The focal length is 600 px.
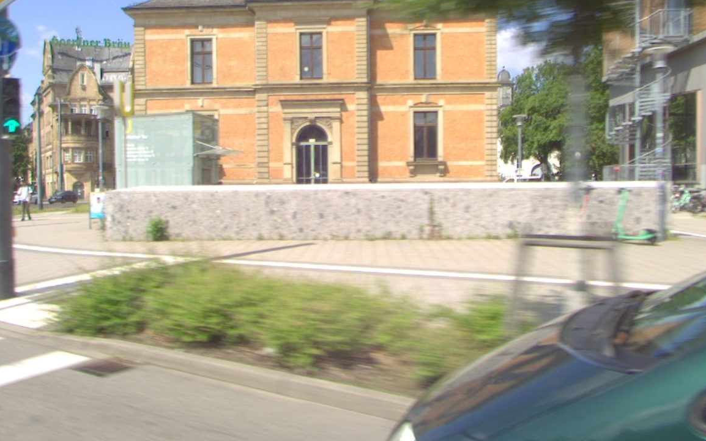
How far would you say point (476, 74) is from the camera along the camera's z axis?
107 ft

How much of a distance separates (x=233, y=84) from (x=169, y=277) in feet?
88.6

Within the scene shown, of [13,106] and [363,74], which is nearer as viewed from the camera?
[13,106]

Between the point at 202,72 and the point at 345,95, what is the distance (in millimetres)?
11551

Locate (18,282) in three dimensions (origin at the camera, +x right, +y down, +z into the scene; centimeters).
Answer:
(-566, 101, 1001)

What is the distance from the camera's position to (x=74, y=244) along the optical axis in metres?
15.4

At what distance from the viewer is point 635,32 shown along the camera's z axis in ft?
16.6

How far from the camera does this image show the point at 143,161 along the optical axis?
24181mm

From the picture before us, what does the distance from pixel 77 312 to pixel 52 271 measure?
528cm

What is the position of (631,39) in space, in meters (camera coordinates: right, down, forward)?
(2.30, -1.45, 5.03)

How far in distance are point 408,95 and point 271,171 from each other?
847 cm

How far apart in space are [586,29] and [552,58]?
0.73 meters

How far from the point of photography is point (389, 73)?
3262 cm

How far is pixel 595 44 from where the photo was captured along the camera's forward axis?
4.71 metres

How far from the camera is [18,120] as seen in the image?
8.49 metres

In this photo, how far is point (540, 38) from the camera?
4.58 m

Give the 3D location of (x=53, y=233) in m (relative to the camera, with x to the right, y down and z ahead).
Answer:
(-9.43, 0.40, 18.56)

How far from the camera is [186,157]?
2384 centimetres

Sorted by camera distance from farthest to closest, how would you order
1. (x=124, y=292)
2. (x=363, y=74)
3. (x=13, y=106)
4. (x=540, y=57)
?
(x=363, y=74)
(x=13, y=106)
(x=124, y=292)
(x=540, y=57)

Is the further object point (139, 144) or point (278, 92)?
point (278, 92)

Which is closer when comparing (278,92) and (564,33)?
(564,33)

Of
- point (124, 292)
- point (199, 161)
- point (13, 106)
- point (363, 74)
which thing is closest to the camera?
point (124, 292)

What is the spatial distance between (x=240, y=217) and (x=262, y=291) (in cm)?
1020
